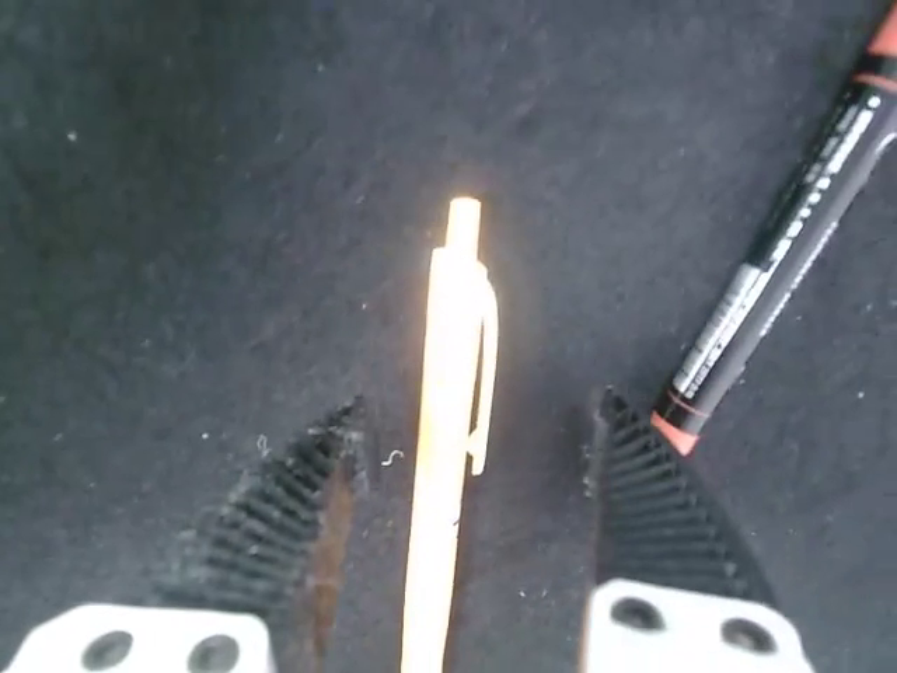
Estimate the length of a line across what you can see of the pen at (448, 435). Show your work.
Real size ≈ 1.6 cm
Edge pixels: (418, 433), (486, 438)
Size in the image = sqrt((486 - 418)^2 + (438 - 433)^2) = 68 px
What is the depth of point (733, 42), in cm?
11.3
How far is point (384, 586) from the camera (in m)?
0.159
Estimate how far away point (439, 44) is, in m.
0.112
